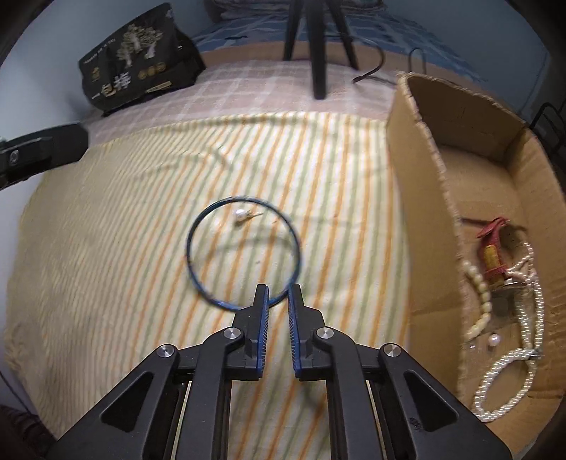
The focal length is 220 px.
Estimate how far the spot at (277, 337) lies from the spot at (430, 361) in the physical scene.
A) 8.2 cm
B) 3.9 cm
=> A) 8.2 cm
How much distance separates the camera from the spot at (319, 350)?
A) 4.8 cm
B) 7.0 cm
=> B) 7.0 cm
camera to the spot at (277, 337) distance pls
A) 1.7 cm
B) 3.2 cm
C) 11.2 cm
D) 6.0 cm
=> C) 11.2 cm
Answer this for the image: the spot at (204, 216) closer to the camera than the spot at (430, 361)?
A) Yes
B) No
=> B) No
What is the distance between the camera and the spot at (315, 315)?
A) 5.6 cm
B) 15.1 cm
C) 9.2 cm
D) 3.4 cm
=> C) 9.2 cm
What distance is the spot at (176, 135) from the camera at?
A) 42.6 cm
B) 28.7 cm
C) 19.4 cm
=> C) 19.4 cm
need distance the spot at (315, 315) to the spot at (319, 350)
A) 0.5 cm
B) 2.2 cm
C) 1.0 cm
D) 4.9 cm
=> B) 2.2 cm
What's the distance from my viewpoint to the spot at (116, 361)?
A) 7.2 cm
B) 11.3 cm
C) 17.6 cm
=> B) 11.3 cm
